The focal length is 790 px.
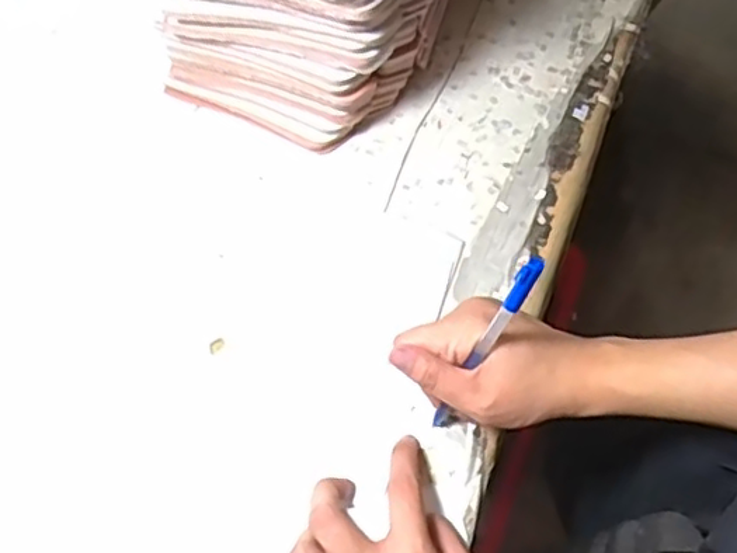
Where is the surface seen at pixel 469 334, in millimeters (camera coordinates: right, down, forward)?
(60, 35, 468)

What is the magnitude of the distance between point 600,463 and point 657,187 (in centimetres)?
94.2

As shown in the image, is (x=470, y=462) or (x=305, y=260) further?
(x=305, y=260)

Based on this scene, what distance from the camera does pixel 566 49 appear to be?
24.45 inches

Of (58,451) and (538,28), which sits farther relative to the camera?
(538,28)

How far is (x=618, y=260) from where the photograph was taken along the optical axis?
1449 mm

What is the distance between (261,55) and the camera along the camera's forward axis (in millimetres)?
547

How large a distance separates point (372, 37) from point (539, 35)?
0.183 metres

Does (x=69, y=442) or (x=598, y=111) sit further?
(x=598, y=111)

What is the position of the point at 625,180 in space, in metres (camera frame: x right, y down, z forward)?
(0.482, -0.180, 1.462)

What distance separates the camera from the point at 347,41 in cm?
51.1

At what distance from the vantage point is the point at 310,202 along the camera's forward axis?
0.593 m

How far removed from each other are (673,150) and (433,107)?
40.24 inches

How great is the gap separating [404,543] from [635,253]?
1.121 metres

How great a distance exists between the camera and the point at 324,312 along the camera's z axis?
1.845 feet

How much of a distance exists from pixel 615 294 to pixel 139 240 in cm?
106.3

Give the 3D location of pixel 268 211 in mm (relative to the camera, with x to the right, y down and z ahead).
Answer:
(-75, -49, 595)

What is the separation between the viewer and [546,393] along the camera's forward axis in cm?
46.4

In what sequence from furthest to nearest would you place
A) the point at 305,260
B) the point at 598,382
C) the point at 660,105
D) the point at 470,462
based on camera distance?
the point at 660,105, the point at 305,260, the point at 470,462, the point at 598,382

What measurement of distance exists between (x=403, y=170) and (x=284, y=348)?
6.36 inches

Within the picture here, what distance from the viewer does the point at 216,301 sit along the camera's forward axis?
57.1cm

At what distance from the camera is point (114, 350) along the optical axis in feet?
1.889

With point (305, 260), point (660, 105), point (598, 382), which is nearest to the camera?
point (598, 382)
